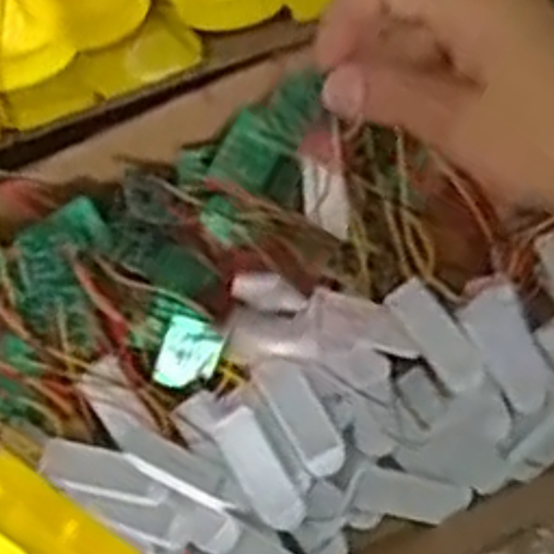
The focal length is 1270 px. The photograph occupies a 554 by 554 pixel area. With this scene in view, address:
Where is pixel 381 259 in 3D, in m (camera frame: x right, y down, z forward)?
(0.049, -0.008, 0.597)

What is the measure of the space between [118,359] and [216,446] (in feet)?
0.193

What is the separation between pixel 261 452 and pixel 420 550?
9.2 cm

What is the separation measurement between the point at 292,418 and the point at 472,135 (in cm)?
17.1

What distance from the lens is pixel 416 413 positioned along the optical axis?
0.594 m

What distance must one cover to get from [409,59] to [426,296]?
0.143 m

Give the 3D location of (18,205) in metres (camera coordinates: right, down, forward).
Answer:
(-0.112, -0.030, 0.560)

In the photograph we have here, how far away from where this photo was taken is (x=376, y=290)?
0.599 metres

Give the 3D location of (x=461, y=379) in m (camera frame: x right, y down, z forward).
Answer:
(0.085, 0.047, 0.577)

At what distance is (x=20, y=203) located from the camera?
561 mm

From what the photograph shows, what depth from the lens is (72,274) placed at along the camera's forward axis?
22.23 inches

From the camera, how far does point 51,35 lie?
1.782 ft

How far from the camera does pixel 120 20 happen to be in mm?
581

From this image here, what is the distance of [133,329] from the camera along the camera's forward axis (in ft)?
1.917

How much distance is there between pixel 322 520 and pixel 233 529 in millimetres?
46

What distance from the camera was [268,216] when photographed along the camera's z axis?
0.599 metres

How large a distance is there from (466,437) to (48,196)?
0.217 m

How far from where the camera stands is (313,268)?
1.975 feet
